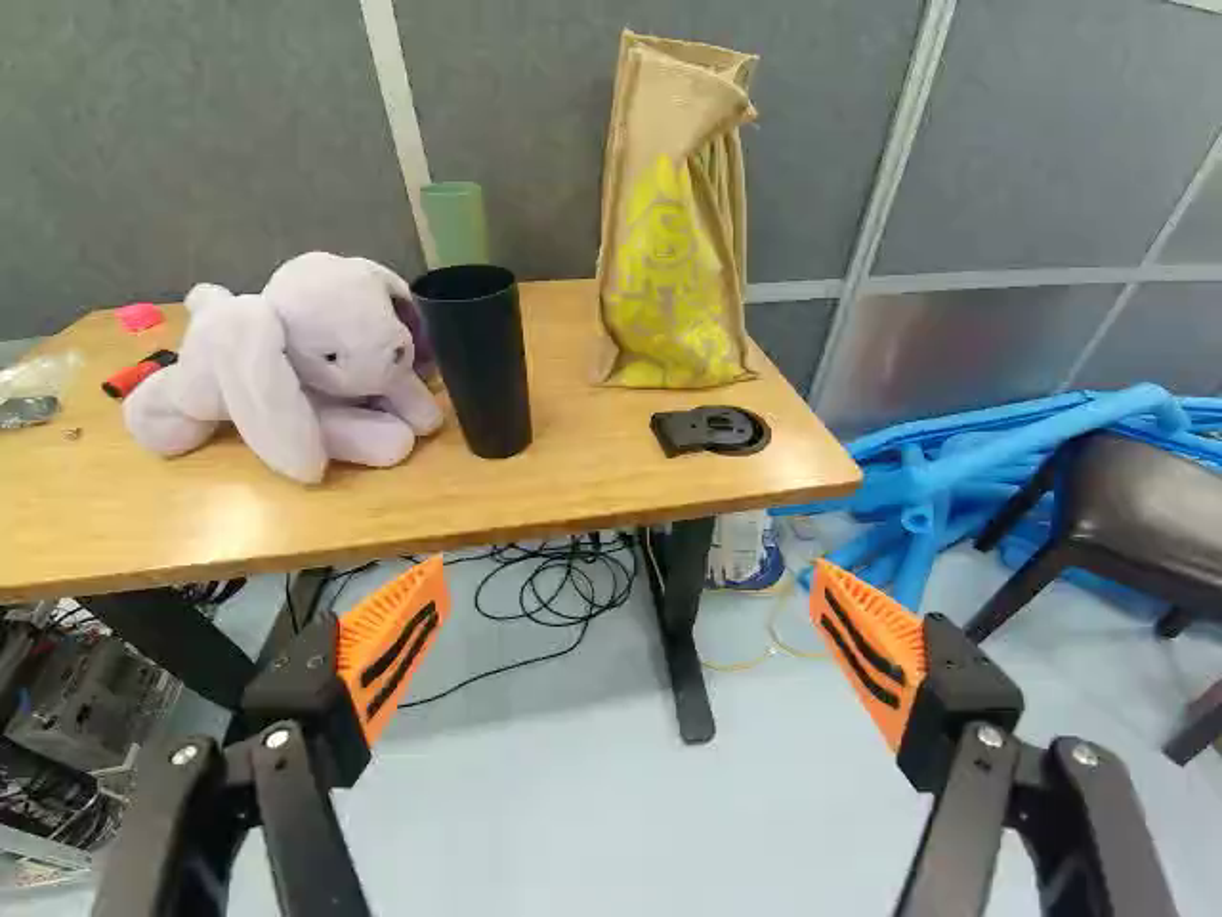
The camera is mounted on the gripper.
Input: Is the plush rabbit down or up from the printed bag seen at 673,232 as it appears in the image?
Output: down
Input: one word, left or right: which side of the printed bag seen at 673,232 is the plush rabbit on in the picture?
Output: left
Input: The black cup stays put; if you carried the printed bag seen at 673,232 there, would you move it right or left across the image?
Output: left
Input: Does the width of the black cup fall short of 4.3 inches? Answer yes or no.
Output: Yes
